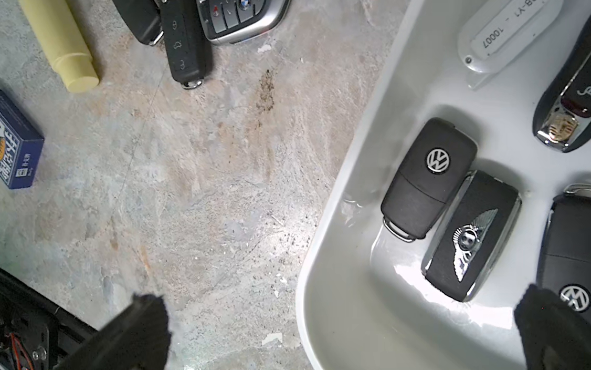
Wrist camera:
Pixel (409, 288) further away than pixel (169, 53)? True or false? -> False
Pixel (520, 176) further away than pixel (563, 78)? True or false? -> True
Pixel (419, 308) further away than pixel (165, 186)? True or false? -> False
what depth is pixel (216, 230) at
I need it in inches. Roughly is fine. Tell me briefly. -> Approximately 11 inches.
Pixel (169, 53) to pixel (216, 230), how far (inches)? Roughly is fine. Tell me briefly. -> Roughly 5 inches in a straight line.
